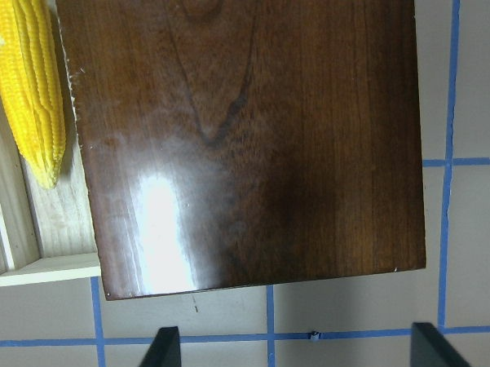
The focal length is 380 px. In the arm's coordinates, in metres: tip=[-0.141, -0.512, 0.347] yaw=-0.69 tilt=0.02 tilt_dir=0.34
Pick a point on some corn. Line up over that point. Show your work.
Corn: pixel (37, 89)
Where the gripper would land: (278, 253)
Offset right in the picture ≈ -0.205 m
Offset up in the picture ≈ 0.140 m
Picture right, in the arm's axes = (cos(yaw), sin(yaw)) = (cos(-0.69), sin(-0.69)) = (0.771, -0.637)
Picture up, in the arm's axes = (-sin(yaw), cos(yaw)) = (0.637, 0.771)
Move = offset right * picture right + offset up * picture up = -0.205 * (0.771, -0.637) + 0.140 * (0.637, 0.771) = (-0.069, 0.239) m
New position = tip + move = (-0.141, -0.512) + (-0.069, 0.239) = (-0.210, -0.273) m
Length of the move = sqrt((-0.069)^2 + 0.239^2) = 0.249 m
Lined up to begin with (within 0.02 m)? 0.249 >= 0.02, so no
